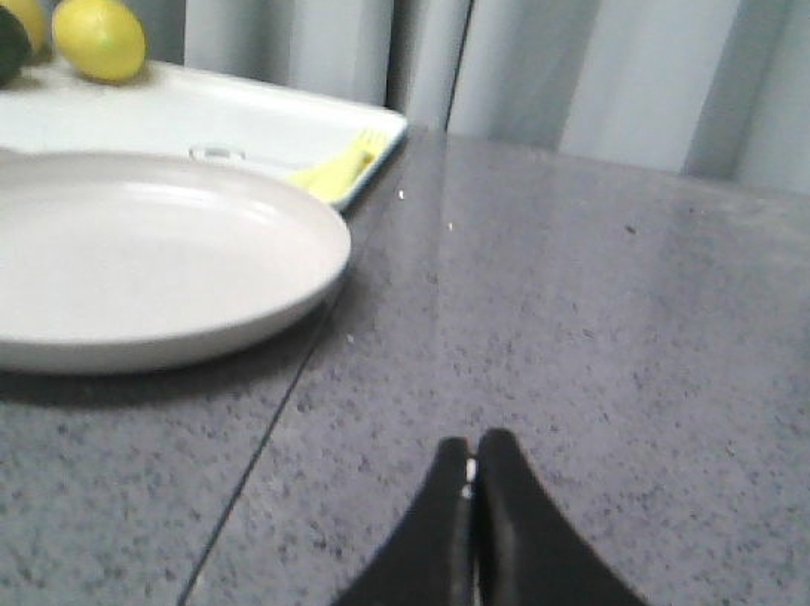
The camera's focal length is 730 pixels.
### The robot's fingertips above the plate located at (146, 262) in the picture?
no

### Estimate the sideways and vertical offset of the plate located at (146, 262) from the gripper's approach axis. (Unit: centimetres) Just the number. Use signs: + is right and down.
(-15.7, 3.9)

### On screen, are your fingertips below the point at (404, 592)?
no

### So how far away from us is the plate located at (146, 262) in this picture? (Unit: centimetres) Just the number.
34.6

